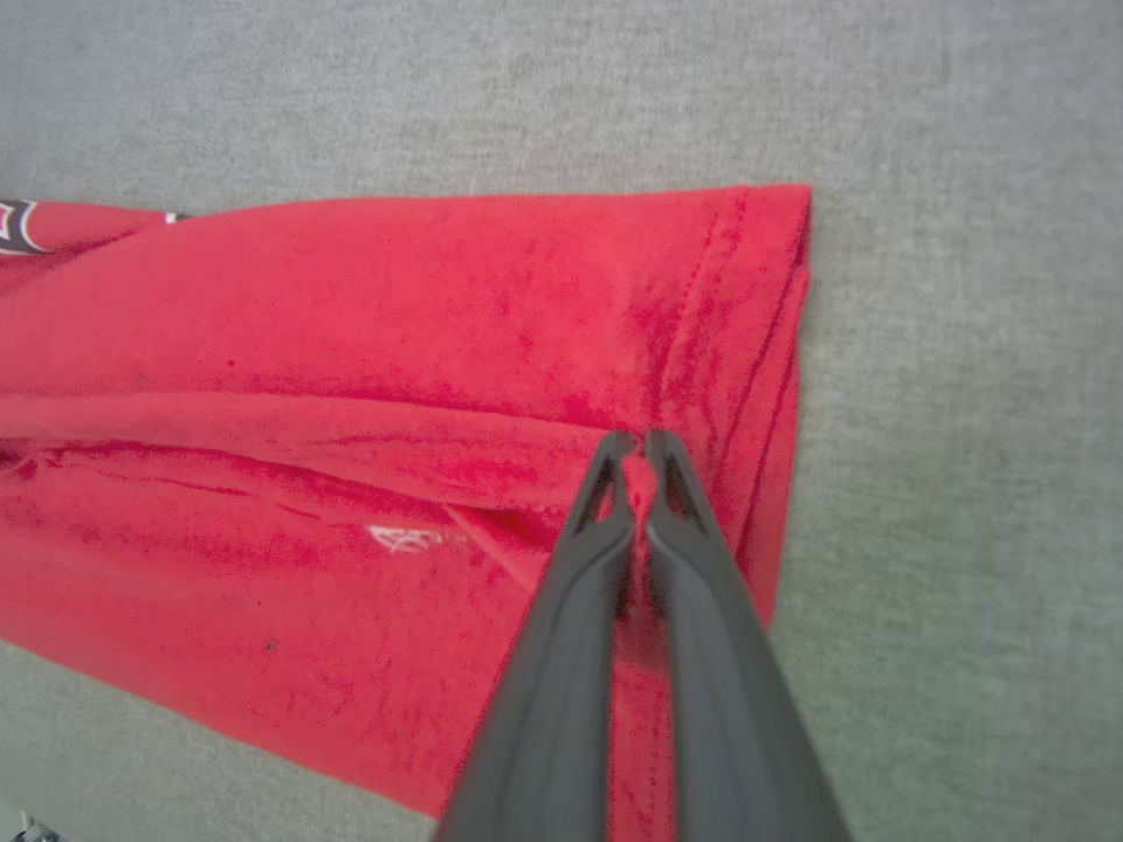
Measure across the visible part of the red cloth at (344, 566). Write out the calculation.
Physical span ~ 14.3 cm
Edges: (343, 778), (347, 199)
Span in pixels = sqrt((347 - 343)**2 + (778 - 199)**2) = 579 px
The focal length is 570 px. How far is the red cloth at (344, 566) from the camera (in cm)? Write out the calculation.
Distance from the camera = focal length * physical span / span in pixels = 570 * 14.3 / 579 = 14.1 cm
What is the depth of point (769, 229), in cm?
11.9
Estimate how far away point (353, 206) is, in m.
0.145
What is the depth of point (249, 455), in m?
0.145
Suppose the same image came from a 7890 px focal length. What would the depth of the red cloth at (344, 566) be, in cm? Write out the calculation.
Distance from the camera = focal length * physical span / span in pixels = 7890 * 14.3 / 579 = 194.9 cm
